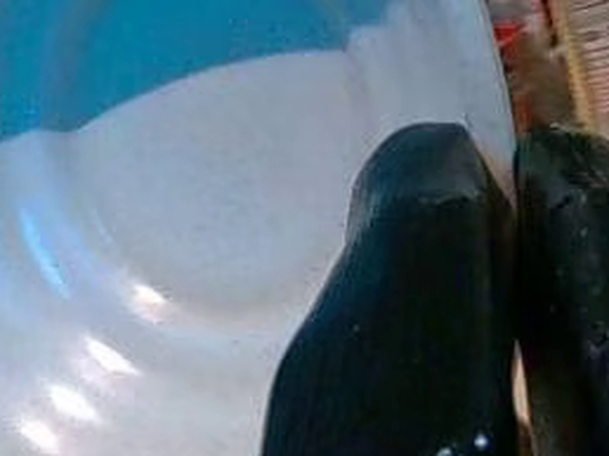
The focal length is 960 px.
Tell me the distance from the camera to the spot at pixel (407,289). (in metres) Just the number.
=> 0.068
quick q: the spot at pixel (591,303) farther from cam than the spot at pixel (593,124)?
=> Nope.
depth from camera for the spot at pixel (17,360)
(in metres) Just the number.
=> 0.192
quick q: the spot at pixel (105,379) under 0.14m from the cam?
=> Nope.
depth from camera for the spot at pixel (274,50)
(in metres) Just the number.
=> 0.153
